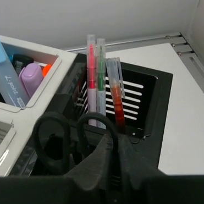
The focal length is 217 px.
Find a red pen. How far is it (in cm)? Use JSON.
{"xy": [116, 94], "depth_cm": 22.9}
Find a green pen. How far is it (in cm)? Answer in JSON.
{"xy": [101, 72], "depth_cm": 22.6}
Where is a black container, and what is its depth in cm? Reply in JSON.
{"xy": [154, 100], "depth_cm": 20.5}
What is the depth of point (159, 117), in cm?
19.4
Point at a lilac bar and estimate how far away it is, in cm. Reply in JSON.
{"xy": [31, 78], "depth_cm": 20.0}
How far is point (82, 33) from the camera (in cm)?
45.9
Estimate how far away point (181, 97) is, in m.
0.376
